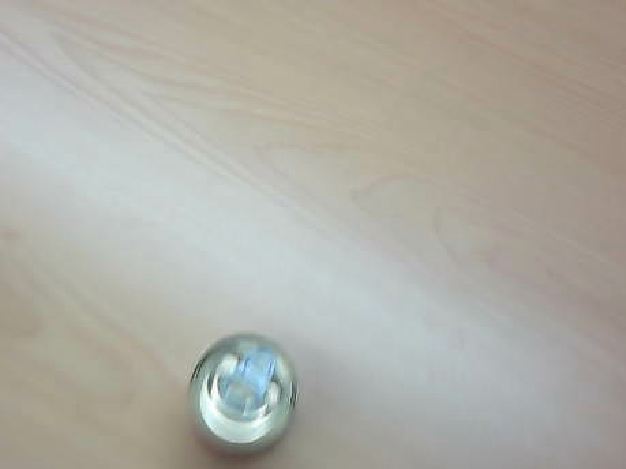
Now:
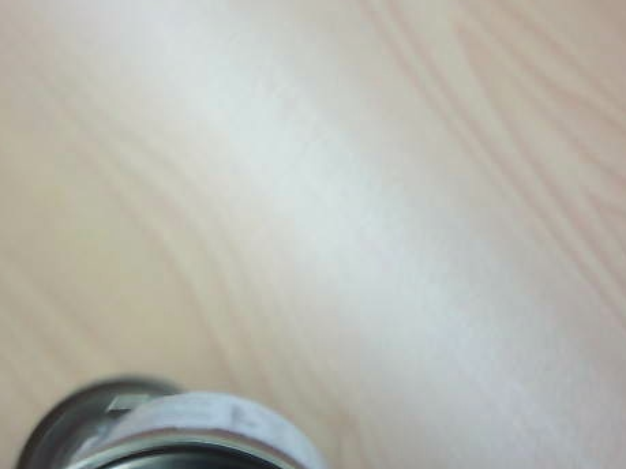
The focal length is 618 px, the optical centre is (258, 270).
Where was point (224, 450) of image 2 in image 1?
moved
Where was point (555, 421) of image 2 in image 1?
[139, 211]
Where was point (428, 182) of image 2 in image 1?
[49, 120]
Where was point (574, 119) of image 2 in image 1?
[135, 65]
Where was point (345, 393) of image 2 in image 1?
[12, 231]
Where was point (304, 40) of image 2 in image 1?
out of view
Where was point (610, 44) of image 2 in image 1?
[154, 20]
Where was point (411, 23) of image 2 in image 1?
[27, 46]
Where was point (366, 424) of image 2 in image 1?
[26, 242]
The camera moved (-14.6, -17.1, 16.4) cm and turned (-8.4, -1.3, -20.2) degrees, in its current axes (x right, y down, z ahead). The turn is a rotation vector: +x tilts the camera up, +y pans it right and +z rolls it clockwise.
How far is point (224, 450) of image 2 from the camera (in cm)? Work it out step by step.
Same point in image 1: it moved, so can't triangulate
Estimated depth ~ 8.8 cm
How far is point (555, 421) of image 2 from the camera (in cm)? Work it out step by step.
Same point in image 1: (139, 211)
Lens distortion: small
Corrected for the turn = (139, 211) rotated by (8.4, 1.3, 20.2) degrees = (194, 83)
Parallax in x = 194 - 555 = -361 px
Pixels from centre = 194 - 258 = -64 px
Depth = (focal length * move right - pixels from centre * move ahead) / parallax = (618 * (-14.6) - (-64) * 16.4) / (-361) = (-9022.8 - (-1049.6)) / (-361) = -7973.2 / (-361) = 22.1 cm
